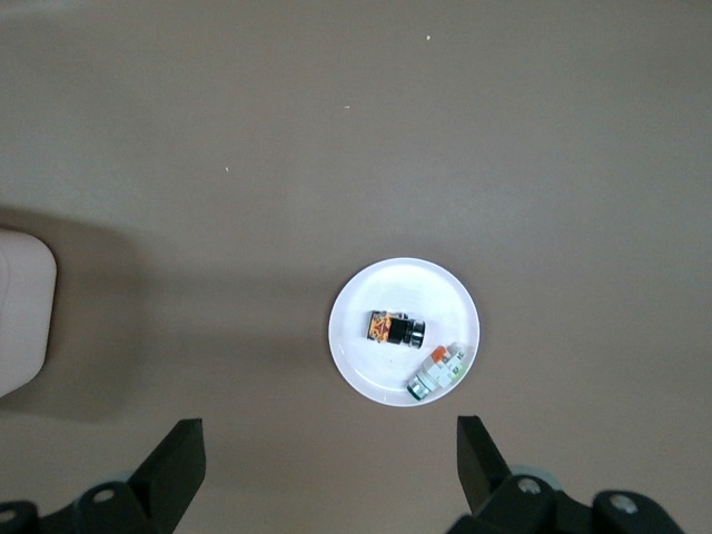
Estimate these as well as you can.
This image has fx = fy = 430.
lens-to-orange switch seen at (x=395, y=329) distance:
51.0 centimeters
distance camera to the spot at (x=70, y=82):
53.0 centimeters
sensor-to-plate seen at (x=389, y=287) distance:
53.6 centimeters
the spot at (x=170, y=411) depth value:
55.4 centimeters
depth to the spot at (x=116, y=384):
55.3 centimeters
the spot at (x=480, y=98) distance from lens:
52.4 centimeters
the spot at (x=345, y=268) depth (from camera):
54.0 centimeters
